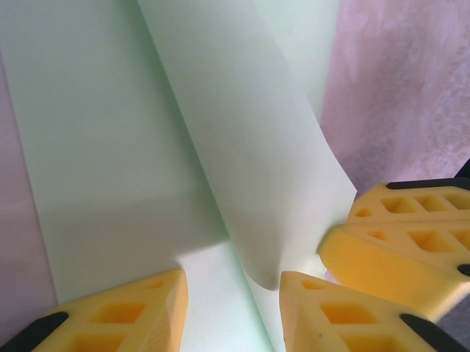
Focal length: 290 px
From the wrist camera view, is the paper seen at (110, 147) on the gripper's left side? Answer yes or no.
Yes.
